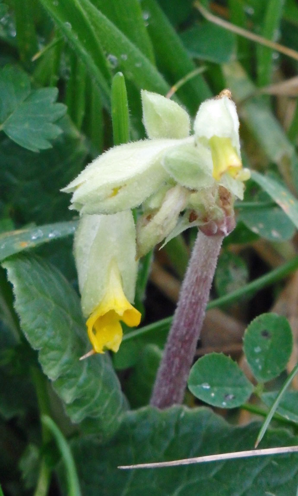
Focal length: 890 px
(1) What's the camera depth reading for the flower stalk at (188,319)?
A) 21.9 cm
B) 13.8 cm
Solution: B) 13.8 cm
(2) Can you tell how far the flower cluster at (160,195) is from the camera?
A) 12.3 cm
B) 41.4 cm
C) 18.5 cm
D) 27.6 cm
Solution: A) 12.3 cm
(3) Okay, and how long is the flower cluster at (160,195)?
A) 0.8 cm
B) 1.3 cm
C) 2.2 cm
D) 3.6 cm
Solution: D) 3.6 cm
(4) How wide must the gripper open to fit around the flower stalk at (188,319)? Measure in cm.
Solution: 0.5 cm
(5) What does the yellow corolla tube at (106,277) measure across? Measure in cm.
Solution: 0.8 cm
